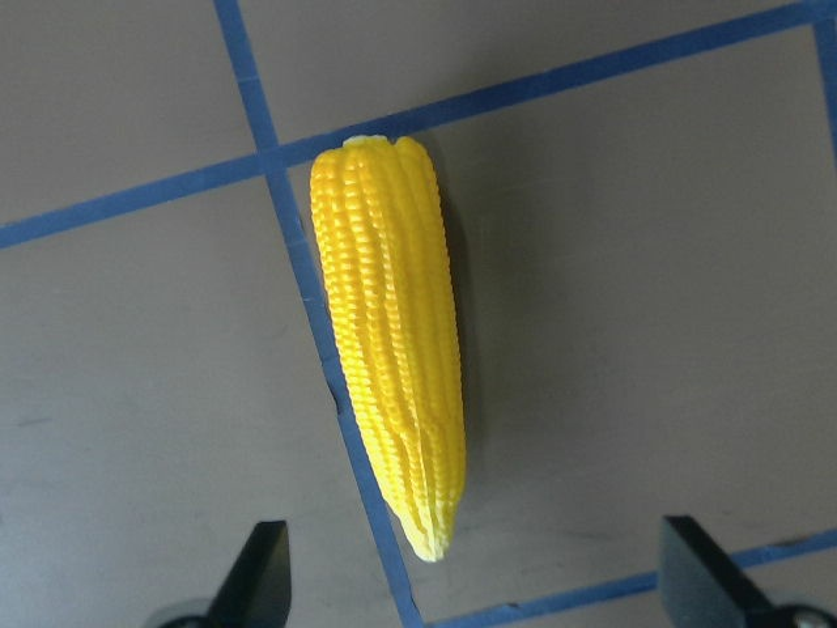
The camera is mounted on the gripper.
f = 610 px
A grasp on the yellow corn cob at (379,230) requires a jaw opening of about 0.05 m.
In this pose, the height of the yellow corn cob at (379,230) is 0.05 m.
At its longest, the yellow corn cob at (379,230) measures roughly 0.18 m.
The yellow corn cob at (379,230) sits 0.22 m from the camera.
